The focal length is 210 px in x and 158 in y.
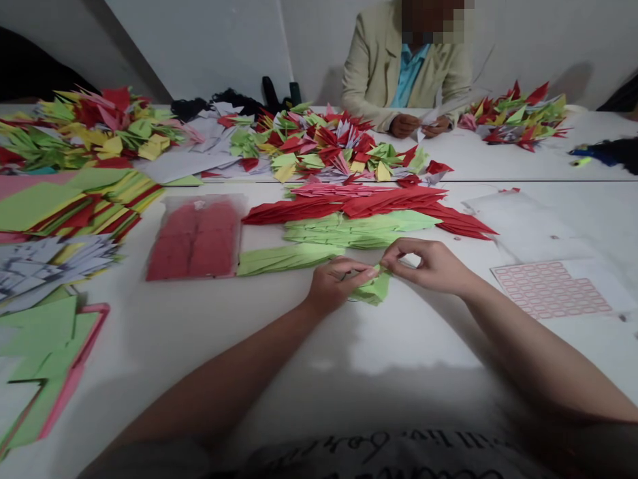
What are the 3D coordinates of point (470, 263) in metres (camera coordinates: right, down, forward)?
(0.287, 0.061, 0.372)

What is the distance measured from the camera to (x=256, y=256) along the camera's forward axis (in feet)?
1.321

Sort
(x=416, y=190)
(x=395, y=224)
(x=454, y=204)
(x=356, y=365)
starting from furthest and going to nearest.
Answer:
(x=454, y=204)
(x=416, y=190)
(x=395, y=224)
(x=356, y=365)

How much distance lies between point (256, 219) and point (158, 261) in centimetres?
18.1

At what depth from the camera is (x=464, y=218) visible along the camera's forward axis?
40.5cm

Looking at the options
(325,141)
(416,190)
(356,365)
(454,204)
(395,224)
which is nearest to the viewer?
(356,365)

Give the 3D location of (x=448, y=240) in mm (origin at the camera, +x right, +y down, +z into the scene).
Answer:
(267, 3, 410)

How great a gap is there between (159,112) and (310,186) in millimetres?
575

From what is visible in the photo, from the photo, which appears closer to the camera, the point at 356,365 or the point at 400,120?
the point at 356,365

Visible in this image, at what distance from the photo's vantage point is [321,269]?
0.297 m

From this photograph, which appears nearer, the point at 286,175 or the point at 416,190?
the point at 416,190

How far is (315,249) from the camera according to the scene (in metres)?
0.395

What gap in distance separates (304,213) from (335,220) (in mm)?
60

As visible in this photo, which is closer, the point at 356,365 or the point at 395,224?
the point at 356,365

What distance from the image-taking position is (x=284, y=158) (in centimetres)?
52.2

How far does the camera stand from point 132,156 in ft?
1.987

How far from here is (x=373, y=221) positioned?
38.7 cm

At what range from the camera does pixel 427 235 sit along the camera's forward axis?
1.368 feet

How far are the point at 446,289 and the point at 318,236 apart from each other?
9.74 inches

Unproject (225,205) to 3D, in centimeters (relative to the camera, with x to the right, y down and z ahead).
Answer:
(-18.4, -9.1, 46.5)

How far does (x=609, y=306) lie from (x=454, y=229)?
0.298m

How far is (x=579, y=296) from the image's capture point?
1.020ft

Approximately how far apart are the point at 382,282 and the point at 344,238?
0.141 metres
